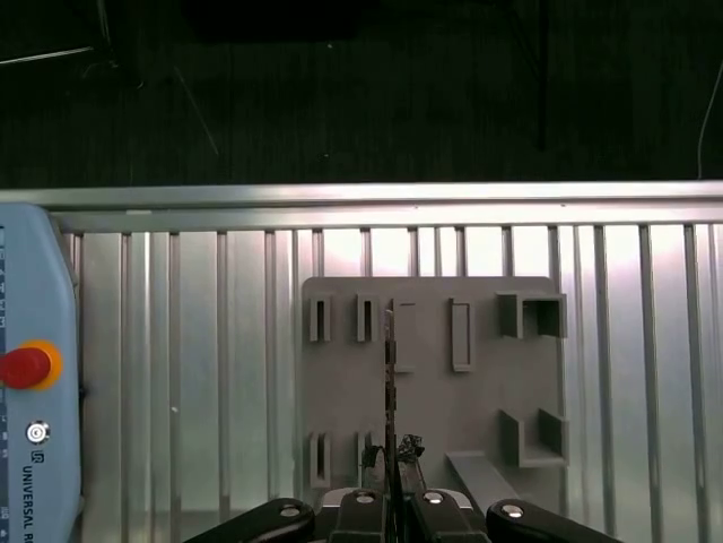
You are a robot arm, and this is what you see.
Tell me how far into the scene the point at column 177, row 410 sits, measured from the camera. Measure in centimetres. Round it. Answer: 36 cm
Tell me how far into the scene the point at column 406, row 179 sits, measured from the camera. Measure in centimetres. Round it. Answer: 117 cm
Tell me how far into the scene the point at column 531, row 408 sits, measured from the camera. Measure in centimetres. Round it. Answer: 36 cm
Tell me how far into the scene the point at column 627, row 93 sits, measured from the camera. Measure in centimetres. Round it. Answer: 119 cm
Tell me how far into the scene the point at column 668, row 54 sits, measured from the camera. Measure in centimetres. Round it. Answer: 121 cm
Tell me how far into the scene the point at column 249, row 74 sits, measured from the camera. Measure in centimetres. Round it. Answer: 118 cm
